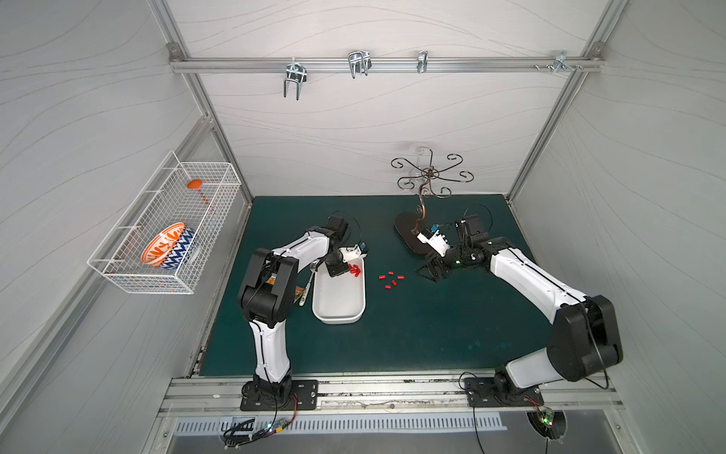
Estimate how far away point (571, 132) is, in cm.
92.5
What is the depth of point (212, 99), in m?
0.920
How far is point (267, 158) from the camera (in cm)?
110.4
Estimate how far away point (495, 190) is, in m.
1.249
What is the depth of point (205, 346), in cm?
83.9
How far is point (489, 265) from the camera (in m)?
0.624
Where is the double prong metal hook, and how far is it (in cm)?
(296, 72), 79.4 cm
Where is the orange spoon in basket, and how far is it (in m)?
(196, 184), 0.809 m
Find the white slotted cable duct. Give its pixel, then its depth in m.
(480, 422), 0.721 m
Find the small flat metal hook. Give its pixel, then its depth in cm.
(422, 64), 79.4 cm
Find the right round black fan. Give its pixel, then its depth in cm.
(551, 424), 72.8 cm
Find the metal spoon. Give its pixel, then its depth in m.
(301, 302), 0.916 m
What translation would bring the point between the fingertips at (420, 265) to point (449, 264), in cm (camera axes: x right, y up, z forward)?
6.2, 1.8, -9.6
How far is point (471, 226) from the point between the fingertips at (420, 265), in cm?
22.2
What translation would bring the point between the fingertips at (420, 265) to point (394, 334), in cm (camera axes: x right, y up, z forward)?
-8.0, -21.9, 1.8
